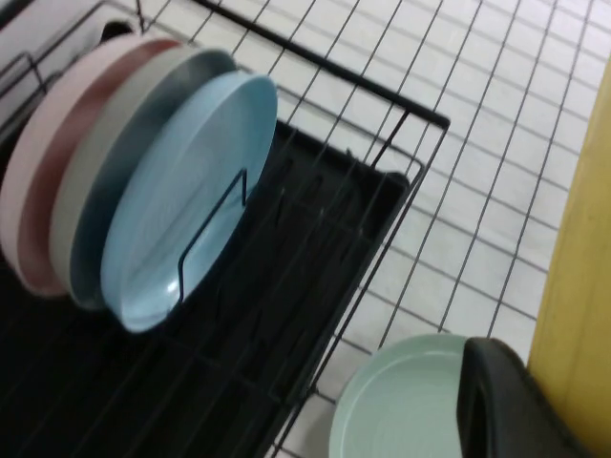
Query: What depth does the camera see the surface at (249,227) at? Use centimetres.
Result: 47.9
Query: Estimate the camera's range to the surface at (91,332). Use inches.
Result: 16.7
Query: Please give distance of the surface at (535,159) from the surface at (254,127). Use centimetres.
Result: 29.6
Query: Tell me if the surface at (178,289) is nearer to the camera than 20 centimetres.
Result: No.
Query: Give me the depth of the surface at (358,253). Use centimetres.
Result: 48.6
